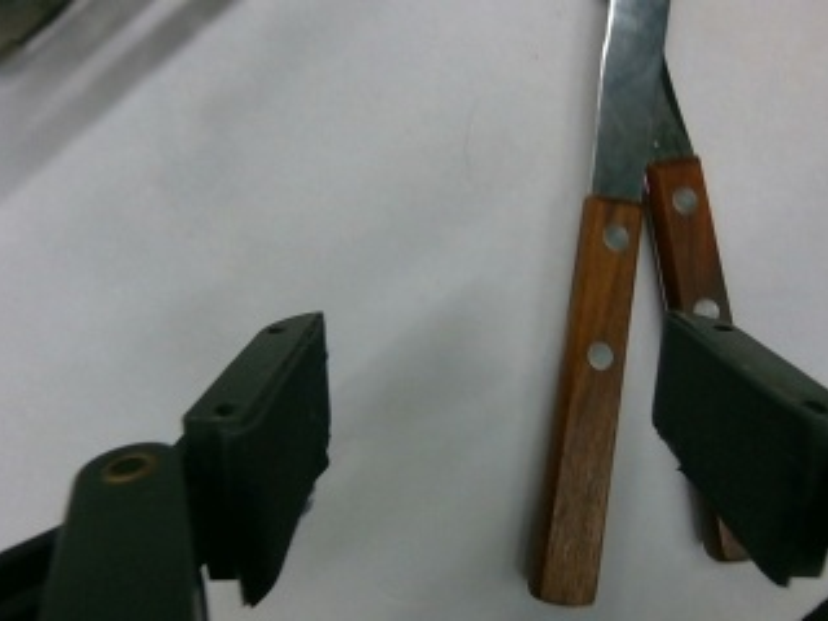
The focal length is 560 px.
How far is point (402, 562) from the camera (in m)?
0.140
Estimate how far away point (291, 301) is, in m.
0.139
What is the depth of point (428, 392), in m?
0.140
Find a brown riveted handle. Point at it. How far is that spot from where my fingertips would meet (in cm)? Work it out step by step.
Where the fingertips would meet: pixel (497, 348), depth: about 11.4 cm
Brown riveted handle: pixel (601, 306), depth: about 13.1 cm
Forward = object depth - fingertip depth = 13.1 - 11.4 = 1.7 cm
Right of the fingertips: about 2.6 cm
Down from the fingertips: about -0.9 cm
Straight-line distance = sqrt(forward^2 + right^2 + down^2) = sqrt(1.7^2 + 2.6^2 + (-0.9)^2) = 3.2 cm
